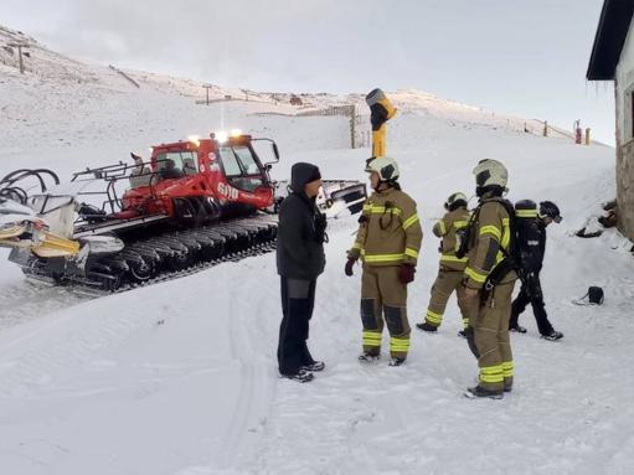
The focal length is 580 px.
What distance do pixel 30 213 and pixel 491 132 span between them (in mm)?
27926

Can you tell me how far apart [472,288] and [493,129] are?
32194 mm

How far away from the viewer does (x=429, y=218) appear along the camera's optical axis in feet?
40.7

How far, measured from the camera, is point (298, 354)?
462 centimetres

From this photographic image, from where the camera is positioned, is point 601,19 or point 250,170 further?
point 250,170

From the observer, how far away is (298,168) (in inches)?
181

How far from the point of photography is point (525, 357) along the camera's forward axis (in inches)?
206

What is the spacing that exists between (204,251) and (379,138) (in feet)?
13.1

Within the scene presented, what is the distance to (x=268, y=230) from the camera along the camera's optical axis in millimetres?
11568

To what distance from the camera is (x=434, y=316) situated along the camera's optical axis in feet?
20.0

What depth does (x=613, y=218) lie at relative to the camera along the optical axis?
10144 millimetres

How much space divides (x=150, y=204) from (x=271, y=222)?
93.7 inches

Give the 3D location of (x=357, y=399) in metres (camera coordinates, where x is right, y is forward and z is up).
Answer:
(0.29, 4.08, -1.14)

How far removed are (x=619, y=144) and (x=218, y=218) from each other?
24.2 feet

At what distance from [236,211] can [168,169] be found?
1615 millimetres

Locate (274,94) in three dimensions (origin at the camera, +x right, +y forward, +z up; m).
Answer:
(-5.35, 73.30, 18.07)

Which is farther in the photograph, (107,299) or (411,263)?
(107,299)

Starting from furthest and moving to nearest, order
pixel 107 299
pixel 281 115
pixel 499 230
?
pixel 281 115, pixel 107 299, pixel 499 230

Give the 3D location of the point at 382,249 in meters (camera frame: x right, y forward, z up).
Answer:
(0.54, 4.80, -0.10)

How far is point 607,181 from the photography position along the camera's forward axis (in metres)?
11.9

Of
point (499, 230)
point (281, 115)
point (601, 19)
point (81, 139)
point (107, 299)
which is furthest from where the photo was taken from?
point (281, 115)

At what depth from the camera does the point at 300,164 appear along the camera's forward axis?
183 inches

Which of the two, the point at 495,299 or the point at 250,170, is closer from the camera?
the point at 495,299
